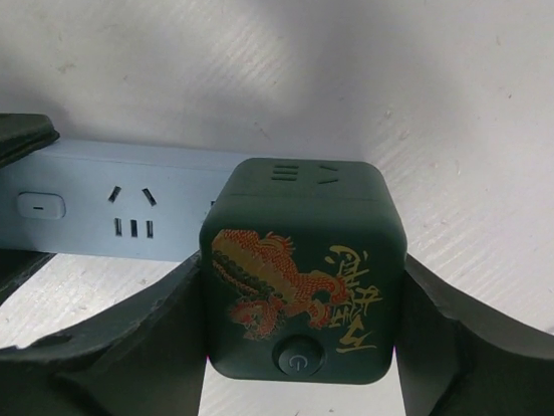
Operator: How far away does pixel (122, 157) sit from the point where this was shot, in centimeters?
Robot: About 17.1 centimeters
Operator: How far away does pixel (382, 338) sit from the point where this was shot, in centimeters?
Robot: About 12.1 centimeters
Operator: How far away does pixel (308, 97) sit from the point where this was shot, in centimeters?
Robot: About 18.2 centimeters
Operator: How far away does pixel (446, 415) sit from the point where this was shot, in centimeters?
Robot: About 7.9 centimeters
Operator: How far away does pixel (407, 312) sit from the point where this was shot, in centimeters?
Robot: About 10.8 centimeters
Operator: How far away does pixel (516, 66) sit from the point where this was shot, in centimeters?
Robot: About 17.4 centimeters
